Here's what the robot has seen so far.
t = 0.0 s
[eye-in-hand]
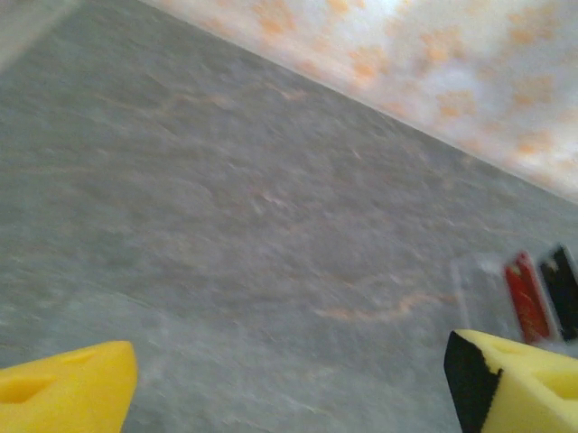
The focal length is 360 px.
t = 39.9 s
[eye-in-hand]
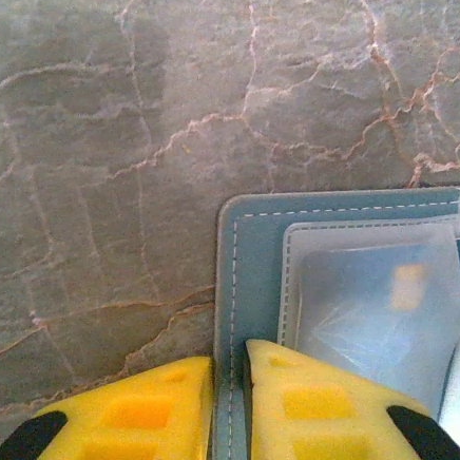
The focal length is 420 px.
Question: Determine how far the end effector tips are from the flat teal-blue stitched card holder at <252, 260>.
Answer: 2.5 cm

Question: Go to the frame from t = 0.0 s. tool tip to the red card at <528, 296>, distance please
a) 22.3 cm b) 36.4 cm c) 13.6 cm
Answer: b

